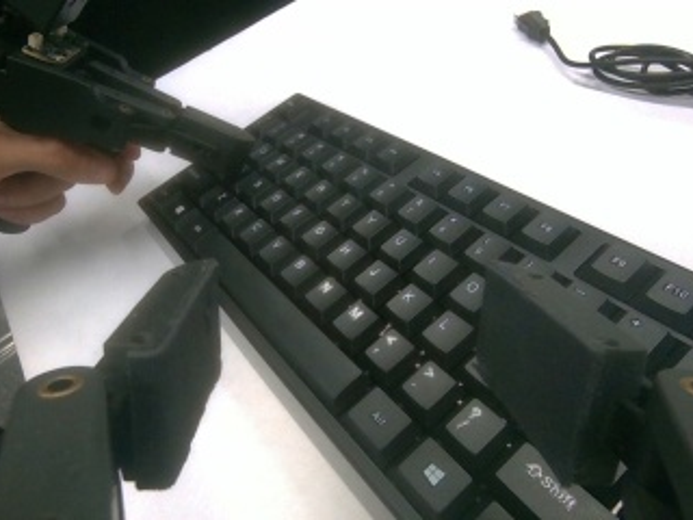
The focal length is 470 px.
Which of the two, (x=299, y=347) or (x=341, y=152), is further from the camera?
(x=341, y=152)

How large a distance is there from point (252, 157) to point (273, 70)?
0.493 feet

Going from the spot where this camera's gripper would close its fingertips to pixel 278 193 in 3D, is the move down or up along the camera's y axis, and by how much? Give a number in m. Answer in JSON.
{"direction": "up", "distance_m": 0.040}

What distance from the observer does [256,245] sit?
0.218 metres

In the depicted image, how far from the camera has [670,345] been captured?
0.490ft

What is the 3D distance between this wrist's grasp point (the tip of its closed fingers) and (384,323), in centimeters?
6.8

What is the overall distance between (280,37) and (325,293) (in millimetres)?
318

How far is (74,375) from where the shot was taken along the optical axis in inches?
2.47

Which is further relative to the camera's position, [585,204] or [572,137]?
[572,137]

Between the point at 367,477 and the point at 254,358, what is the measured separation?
7.4 centimetres

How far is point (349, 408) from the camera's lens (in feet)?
0.521

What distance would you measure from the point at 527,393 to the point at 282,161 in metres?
0.196

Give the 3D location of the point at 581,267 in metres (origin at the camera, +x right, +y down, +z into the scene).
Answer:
(0.083, 0.003, 0.175)

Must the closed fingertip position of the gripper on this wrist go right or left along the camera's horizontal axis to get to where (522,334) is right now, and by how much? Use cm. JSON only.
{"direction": "right", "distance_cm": 3.2}

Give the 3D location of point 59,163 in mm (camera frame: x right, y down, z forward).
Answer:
(-139, -47, 216)

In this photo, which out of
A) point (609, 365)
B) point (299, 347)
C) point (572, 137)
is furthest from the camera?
point (572, 137)

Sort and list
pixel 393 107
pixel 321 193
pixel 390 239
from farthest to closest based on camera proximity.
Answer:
pixel 393 107
pixel 321 193
pixel 390 239

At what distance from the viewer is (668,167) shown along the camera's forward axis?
0.224 meters

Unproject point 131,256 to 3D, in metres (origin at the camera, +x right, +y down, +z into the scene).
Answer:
(-0.123, -0.002, 0.259)

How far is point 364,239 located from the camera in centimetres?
20.3

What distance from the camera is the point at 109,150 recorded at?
22.7 centimetres

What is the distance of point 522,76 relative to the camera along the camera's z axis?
0.975ft

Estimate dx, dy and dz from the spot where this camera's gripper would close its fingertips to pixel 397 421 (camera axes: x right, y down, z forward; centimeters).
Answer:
(1.7, 4.4, 3.7)

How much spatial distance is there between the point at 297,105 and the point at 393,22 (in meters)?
0.154

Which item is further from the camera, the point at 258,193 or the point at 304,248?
the point at 258,193

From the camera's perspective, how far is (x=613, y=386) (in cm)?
7.0

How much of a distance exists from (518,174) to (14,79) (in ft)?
0.768
